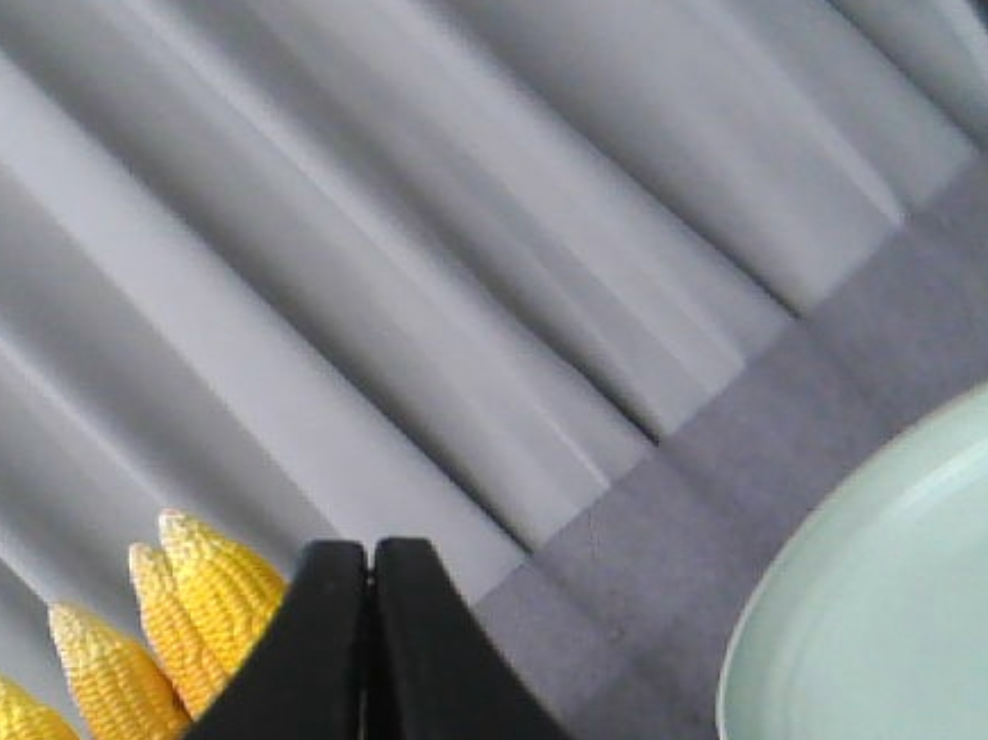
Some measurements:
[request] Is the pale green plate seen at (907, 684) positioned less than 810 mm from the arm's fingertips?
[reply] Yes
